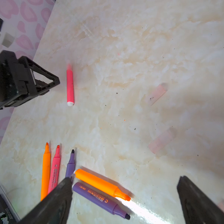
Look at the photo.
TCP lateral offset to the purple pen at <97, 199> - left 4 cm
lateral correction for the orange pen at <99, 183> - left 4 cm
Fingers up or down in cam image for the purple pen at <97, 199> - down
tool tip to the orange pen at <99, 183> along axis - 8 cm
